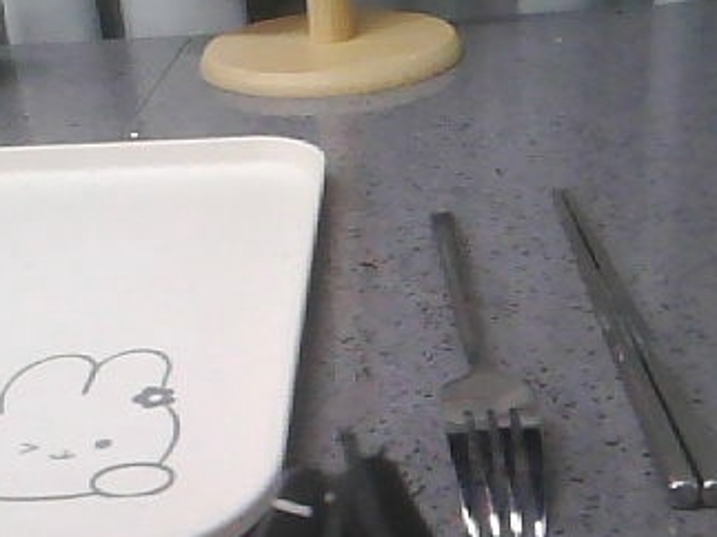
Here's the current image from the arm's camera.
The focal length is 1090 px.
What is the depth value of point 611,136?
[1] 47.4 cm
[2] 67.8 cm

[1]

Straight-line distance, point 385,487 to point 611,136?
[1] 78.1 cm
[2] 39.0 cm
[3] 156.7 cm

[2]

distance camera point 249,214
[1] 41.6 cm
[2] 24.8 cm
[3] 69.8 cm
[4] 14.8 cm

[1]

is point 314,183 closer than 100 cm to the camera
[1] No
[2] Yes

[2]

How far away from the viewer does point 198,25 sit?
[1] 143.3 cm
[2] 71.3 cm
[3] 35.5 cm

[2]

